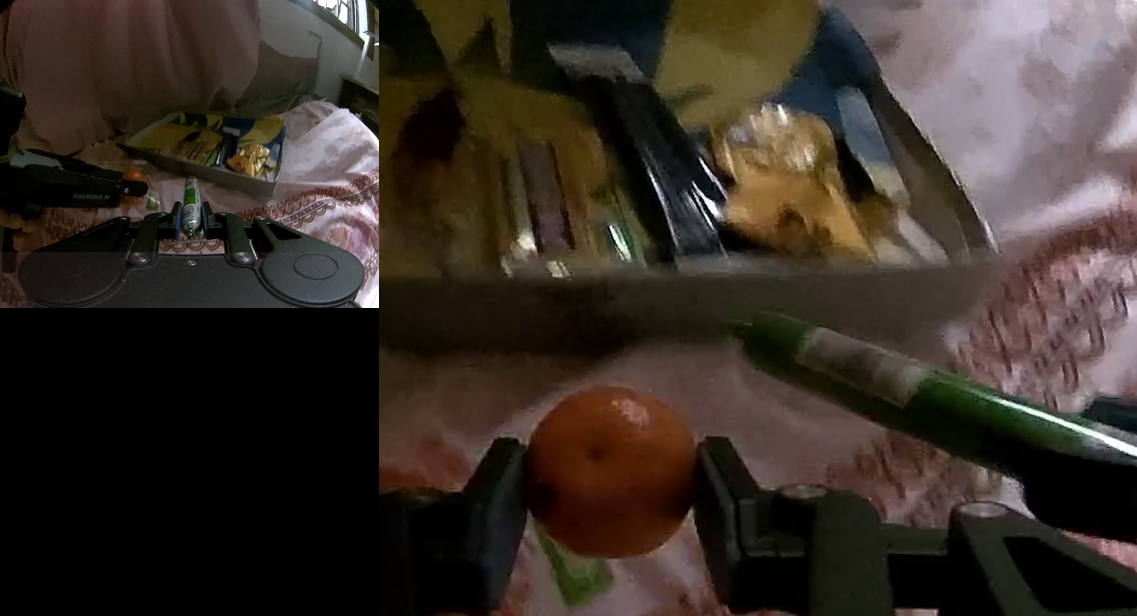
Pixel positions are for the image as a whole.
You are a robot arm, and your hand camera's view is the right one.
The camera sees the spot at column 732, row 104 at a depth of 43 cm.
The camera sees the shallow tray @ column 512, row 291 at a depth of 25 cm.
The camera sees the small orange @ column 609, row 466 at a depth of 14 cm.
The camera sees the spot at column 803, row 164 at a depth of 37 cm.
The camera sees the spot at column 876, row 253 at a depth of 35 cm.
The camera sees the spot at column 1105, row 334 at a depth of 38 cm.
